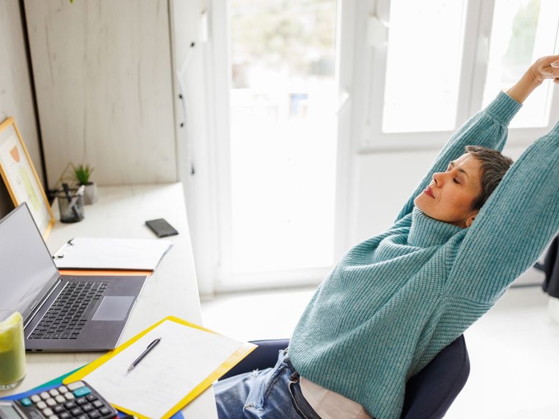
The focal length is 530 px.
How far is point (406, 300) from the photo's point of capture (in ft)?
3.78

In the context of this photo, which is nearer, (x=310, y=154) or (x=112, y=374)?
(x=112, y=374)

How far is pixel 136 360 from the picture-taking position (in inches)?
42.6

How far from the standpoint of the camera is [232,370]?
1428mm

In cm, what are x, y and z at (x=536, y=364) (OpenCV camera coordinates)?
(114, 69, 236)

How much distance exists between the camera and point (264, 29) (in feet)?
19.6

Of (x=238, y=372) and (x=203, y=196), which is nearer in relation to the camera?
(x=238, y=372)

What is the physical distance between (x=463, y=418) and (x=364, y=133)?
141 centimetres

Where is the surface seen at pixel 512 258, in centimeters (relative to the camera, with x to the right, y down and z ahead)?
(47, 10, 107)

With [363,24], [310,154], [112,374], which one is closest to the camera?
[112,374]

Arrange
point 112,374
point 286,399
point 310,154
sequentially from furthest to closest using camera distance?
point 310,154 → point 286,399 → point 112,374

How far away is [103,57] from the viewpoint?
82.2 inches

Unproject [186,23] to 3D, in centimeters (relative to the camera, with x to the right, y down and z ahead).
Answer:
(-42, -85, 244)

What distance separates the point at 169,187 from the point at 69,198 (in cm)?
47

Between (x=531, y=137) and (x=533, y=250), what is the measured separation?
2.03 m

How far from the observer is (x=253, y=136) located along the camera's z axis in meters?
3.82

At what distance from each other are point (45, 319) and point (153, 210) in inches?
31.3

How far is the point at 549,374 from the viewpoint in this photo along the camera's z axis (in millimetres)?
2292

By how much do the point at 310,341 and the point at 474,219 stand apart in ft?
1.56

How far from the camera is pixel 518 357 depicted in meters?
2.41

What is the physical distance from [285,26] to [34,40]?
14.3 feet

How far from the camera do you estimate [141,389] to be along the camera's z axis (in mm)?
1009
